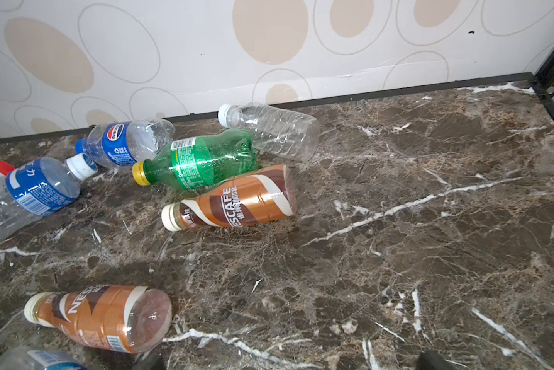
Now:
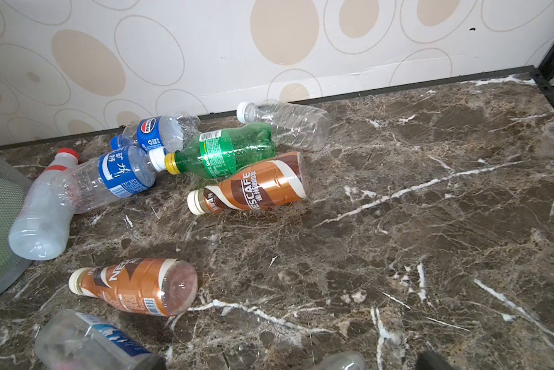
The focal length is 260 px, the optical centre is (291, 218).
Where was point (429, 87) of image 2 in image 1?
[425, 92]
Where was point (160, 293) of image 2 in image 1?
[126, 329]
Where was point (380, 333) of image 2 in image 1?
[372, 369]
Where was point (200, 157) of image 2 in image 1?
[172, 168]
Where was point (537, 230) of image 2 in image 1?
[537, 254]
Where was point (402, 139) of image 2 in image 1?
[396, 149]
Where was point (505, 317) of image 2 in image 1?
[505, 352]
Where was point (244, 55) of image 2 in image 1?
[226, 53]
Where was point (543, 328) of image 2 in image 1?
[545, 364]
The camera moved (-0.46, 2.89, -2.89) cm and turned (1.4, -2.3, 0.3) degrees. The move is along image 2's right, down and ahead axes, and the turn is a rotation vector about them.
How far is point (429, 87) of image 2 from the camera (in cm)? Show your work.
In image 1: (425, 92)
Lens distortion: small, but non-square pixels can throw off triangulation
Depth by eye ≈ 42.4 cm
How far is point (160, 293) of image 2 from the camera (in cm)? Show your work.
In image 1: (126, 329)
Lens distortion: small, but non-square pixels can throw off triangulation
Depth by eye ≈ 26.2 cm
